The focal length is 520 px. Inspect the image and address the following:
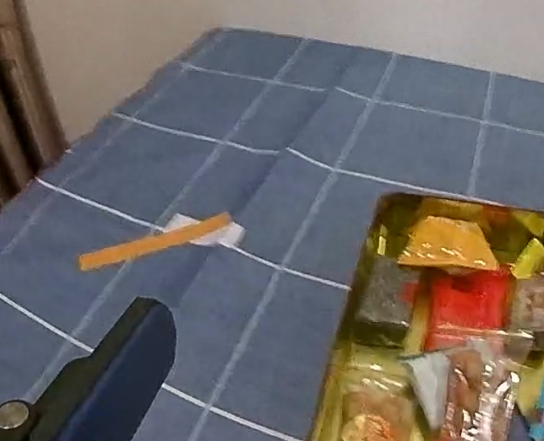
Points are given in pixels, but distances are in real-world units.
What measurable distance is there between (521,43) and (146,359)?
0.591m

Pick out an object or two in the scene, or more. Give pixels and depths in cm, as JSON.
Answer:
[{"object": "orange packet", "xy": [447, 242], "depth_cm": 35.1}, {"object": "red packet", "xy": [468, 305], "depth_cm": 33.9}, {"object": "open golden tin", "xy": [480, 367], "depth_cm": 27.0}]

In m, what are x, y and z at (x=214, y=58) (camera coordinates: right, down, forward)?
(-0.081, -0.207, 0.655)

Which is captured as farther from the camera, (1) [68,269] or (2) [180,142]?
(2) [180,142]

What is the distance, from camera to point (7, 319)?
387 millimetres

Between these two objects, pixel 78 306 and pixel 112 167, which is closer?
pixel 78 306

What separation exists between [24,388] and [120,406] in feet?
1.021

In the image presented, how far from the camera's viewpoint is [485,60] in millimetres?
576

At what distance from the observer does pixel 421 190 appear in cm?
44.9

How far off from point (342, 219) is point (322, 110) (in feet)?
0.544

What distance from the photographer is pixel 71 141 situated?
1.137 meters

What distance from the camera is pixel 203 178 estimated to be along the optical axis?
48.9 cm

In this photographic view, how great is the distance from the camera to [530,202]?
42.2 cm

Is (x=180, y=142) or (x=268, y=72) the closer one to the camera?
(x=180, y=142)

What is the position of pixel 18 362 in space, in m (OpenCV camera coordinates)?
(-0.200, 0.112, 0.359)

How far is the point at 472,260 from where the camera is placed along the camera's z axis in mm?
337

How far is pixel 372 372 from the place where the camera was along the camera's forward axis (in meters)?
0.316

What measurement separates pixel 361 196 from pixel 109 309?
23.4cm
